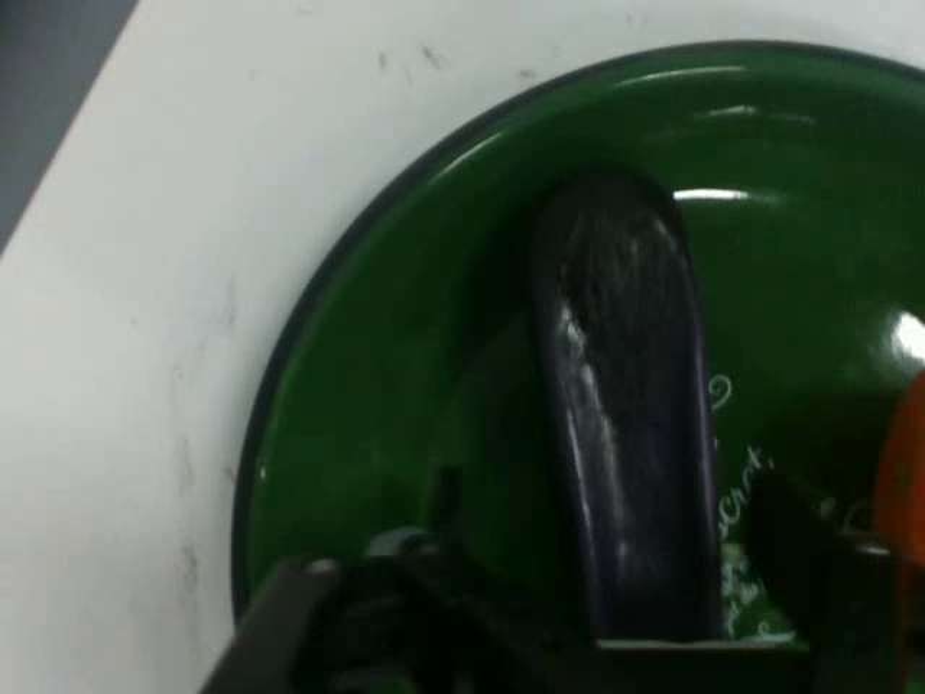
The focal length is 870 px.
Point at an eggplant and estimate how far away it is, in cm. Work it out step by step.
Position in the image: (625, 391)
Opposite edges: (553, 418), (708, 398)
Apparent size = √((708 − 553)² + (418 − 398)²) = 156 px
True size ≈ 3.4 cm
Depth = focal length × true size / apparent size = 870 × 3.4 / 156 = 19.0 cm
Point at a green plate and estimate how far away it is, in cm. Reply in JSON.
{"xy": [363, 375], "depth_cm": 21.8}
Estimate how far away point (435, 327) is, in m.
0.220
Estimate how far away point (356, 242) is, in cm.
21.4
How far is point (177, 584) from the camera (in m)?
0.232
